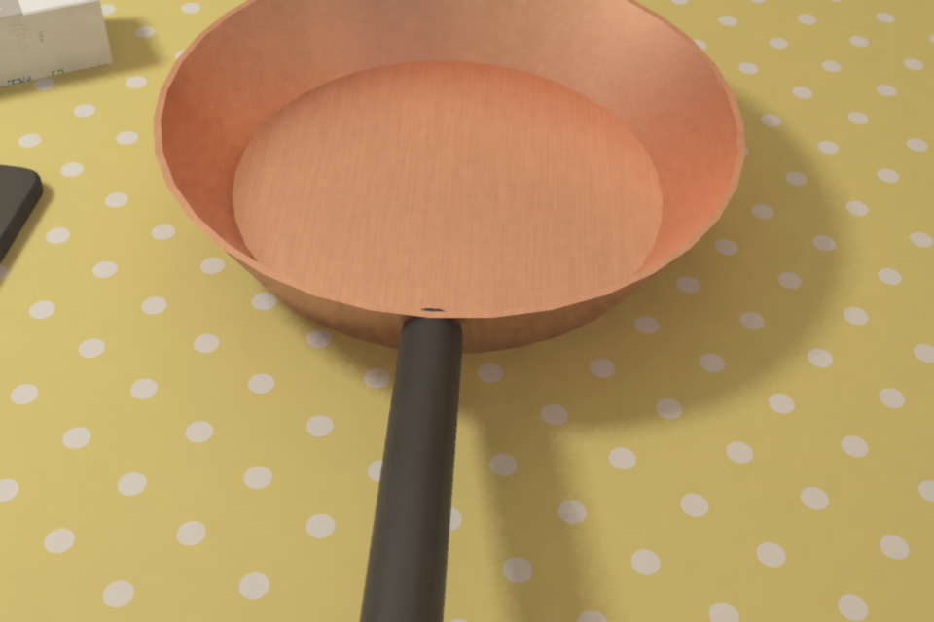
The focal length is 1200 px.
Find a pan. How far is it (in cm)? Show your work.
Position in the image: (446, 195)
Endpoints: (317, 323), (744, 134)
Span in the image = √((744 − 317)² + (323 − 134)²) = 467 px
True span ≈ 18.8 cm
Depth = focal length × true span / span in the image = 1200 × 18.8 / 467 = 48.3 cm
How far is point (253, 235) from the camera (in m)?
0.494
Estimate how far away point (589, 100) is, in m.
0.567
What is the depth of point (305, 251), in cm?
48.9
